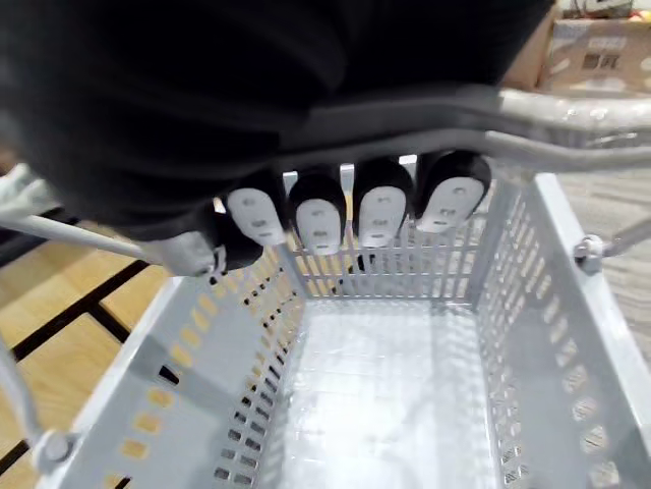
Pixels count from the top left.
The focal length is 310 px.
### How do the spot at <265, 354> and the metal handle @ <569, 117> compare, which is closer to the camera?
The metal handle @ <569, 117>.

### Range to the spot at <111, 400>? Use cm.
About 16.4 centimeters.

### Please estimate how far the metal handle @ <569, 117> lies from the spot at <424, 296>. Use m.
About 0.328 meters.

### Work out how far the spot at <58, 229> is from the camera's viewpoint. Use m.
About 0.175 meters.

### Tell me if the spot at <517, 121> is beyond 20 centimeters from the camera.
No.

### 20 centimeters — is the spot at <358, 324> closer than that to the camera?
No.

